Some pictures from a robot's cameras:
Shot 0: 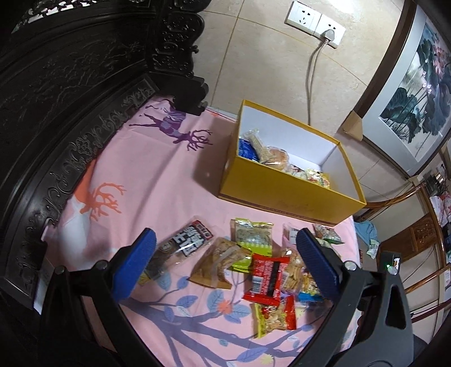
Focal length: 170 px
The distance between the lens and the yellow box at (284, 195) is 30.8 centimetres.
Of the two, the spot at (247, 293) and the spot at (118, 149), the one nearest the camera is the spot at (247, 293).
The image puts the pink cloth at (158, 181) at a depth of 33.1 centimetres.
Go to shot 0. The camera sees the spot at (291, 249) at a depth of 27.3 centimetres.
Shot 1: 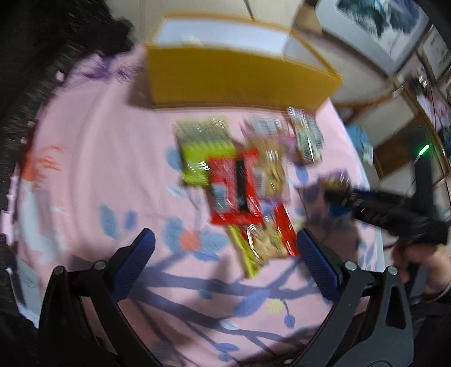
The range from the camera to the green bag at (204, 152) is 22.4 centimetres.
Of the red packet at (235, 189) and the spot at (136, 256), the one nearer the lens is the spot at (136, 256).
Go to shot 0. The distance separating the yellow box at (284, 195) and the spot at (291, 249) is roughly 10.1 centimetres.
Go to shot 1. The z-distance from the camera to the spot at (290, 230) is 19.9 centimetres.
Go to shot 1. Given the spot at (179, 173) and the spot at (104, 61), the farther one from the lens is the spot at (104, 61).
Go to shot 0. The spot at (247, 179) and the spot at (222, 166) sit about 12.7 centimetres from each other.
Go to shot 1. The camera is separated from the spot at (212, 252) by 19.3 centimetres.
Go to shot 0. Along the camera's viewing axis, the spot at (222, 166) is 40.7 centimetres out.
